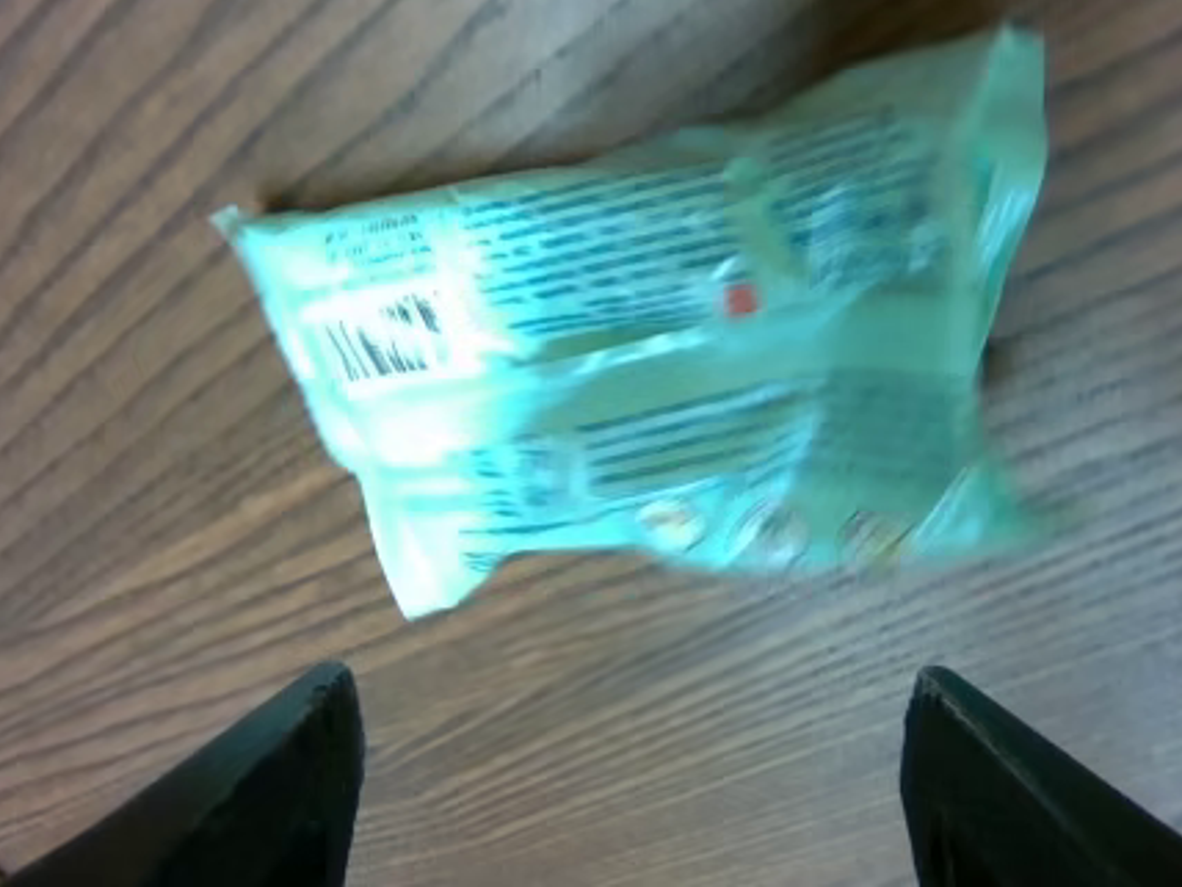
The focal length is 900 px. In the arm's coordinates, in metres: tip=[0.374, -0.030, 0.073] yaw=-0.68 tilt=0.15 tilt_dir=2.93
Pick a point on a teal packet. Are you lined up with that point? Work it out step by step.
Teal packet: pixel (631, 349)
Where the gripper would land: (674, 448)
Offset right in the picture ≈ -0.008 m
Offset up in the picture ≈ 0.015 m
Picture right, in the arm's axes = (cos(yaw), sin(yaw)) = (cos(-0.68), sin(-0.68)) = (0.778, -0.629)
Picture up, in the arm's axes = (-sin(yaw), cos(yaw)) = (0.629, 0.778)
Move = offset right × picture right + offset up × picture up = -0.008 × (0.778, -0.629) + 0.015 × (0.629, 0.778) = (0.003, 0.017) m
Goal = tip + move = (0.374, -0.030) + (0.003, 0.017) = (0.377, -0.013) m
Length of the move = √(0.003² + 0.017²) = 0.017 m
Lined up (within 0.02 m)? 0.017 < 0.02, so yes
